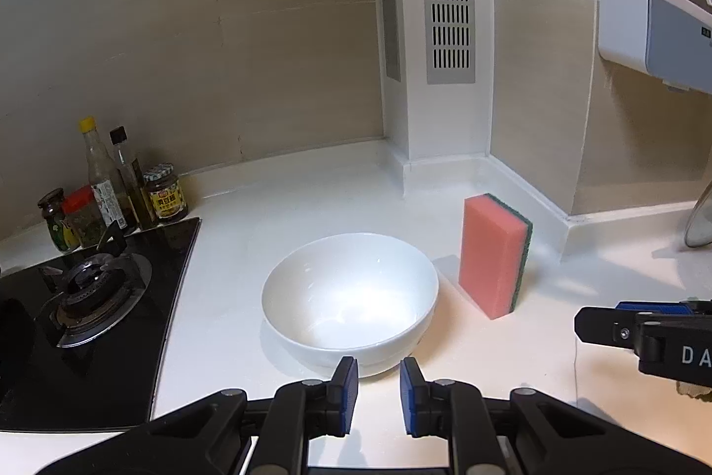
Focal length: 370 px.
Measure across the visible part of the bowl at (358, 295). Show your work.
Physical size ~ 15.2 cm
Edge pixels: (262, 304), (434, 304)
Size in pixels = 434 - 262 = 172 px
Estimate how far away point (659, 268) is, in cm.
42.9
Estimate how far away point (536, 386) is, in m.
0.310
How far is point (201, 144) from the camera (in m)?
0.599
